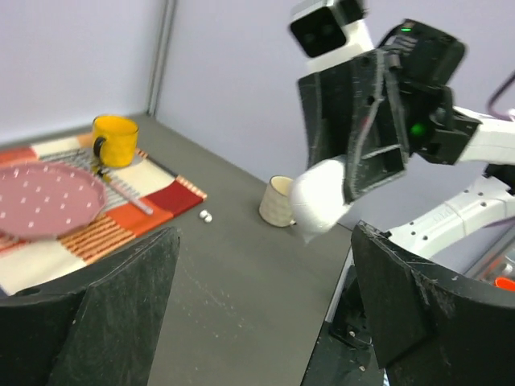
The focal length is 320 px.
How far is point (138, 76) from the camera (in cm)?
89.7
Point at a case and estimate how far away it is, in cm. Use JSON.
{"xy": [320, 197], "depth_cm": 18.3}
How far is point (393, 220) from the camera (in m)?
0.82
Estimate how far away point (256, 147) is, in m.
0.90
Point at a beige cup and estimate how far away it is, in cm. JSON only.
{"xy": [278, 201], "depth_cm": 67.7}
